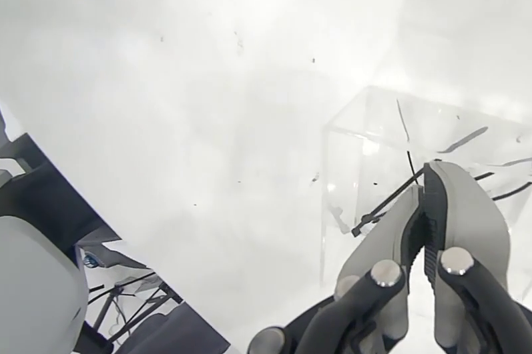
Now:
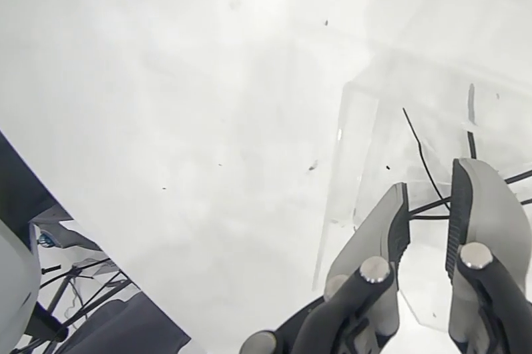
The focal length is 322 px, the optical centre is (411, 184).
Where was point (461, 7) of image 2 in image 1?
[421, 40]
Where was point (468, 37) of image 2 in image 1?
[430, 63]
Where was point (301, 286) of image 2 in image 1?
[316, 288]
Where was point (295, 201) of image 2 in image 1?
[303, 212]
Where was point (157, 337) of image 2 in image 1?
[197, 346]
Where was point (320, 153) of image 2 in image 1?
[320, 169]
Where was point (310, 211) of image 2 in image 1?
[316, 220]
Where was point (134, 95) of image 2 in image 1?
[163, 131]
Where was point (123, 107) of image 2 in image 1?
[154, 142]
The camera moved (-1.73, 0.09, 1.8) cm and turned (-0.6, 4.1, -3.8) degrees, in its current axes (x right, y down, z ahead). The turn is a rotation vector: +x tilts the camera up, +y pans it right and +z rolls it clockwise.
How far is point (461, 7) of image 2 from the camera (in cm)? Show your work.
Same point in image 1: (421, 40)
Lens distortion: small
Without the rotation = (421, 40) rotated by (0.6, -4.1, 3.8) degrees = (408, 36)
Parallax in x = 408 - 461 = -53 px
Pixels from centre = 408 - 411 = -3 px
Depth = (focal length · move right - pixels from centre · move ahead) / parallax = (322 · (-1.73) - (-3) · 1.8) / (-53) = (-557.06 - (-5.4)) / (-53) = -551.66 / (-53) = 10.4 cm
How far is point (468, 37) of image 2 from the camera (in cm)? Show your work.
Same point in image 1: (430, 63)
Lens distortion: small
Without the rotation = (430, 63) rotated by (0.6, -4.1, 3.8) degrees = (415, 60)
Parallax in x = 415 - 468 = -53 px
Pixels from centre = 415 - 411 = 4 px
Depth = (focal length · move right - pixels from centre · move ahead) / parallax = (322 · (-1.73) - 4 · 1.8) / (-53) = (-557.06 - 7.2) / (-53) = -564.26 / (-53) = 10.6 cm
